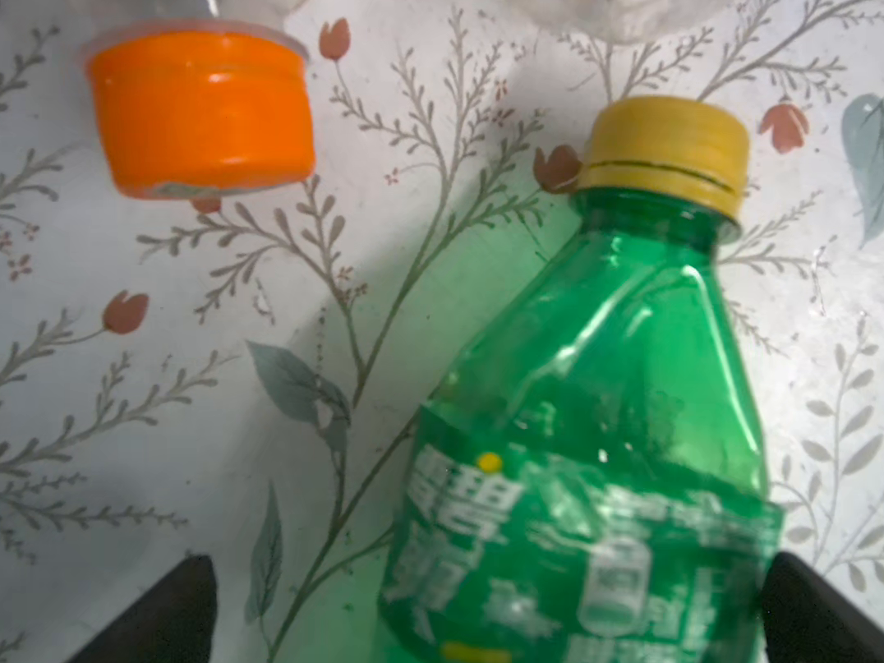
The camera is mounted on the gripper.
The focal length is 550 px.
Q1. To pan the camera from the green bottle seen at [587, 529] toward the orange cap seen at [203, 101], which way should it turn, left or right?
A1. left

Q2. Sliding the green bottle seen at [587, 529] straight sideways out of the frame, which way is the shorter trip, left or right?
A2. right

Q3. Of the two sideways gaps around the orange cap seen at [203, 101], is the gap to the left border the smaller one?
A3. yes

